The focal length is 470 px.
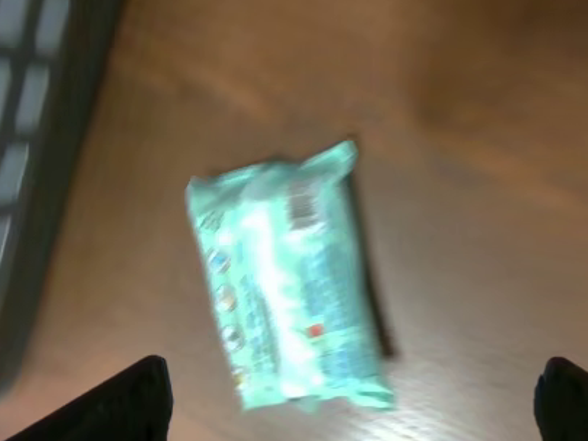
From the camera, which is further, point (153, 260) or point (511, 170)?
point (153, 260)

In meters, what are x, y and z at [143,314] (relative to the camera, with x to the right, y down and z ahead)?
(-0.086, 0.054, 0.284)

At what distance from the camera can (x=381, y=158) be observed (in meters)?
0.232

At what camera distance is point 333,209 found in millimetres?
232

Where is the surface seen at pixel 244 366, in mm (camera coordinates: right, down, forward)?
(-26, 80, 264)

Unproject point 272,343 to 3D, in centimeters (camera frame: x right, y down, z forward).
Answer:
(-1.1, 6.5, 25.2)

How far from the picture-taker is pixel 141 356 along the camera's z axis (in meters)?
0.287

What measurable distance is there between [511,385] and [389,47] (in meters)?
0.179

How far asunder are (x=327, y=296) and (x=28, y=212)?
16.2 centimetres

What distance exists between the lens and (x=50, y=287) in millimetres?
301

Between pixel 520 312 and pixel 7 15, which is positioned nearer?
pixel 7 15

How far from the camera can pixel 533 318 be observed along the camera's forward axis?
0.219 m

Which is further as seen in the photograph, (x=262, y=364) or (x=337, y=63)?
(x=262, y=364)

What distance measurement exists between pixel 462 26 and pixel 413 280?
125 mm

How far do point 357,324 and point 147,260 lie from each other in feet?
0.412

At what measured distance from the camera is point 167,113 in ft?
0.864

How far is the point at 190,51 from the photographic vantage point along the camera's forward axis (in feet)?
0.837

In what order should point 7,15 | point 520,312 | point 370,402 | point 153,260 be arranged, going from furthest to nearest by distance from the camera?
point 153,260 → point 370,402 → point 520,312 → point 7,15

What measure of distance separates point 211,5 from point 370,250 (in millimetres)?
151

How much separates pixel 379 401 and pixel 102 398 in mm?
195

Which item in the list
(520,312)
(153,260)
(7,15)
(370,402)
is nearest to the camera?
(7,15)

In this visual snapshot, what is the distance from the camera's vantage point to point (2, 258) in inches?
10.16

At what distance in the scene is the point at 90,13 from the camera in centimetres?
24.6
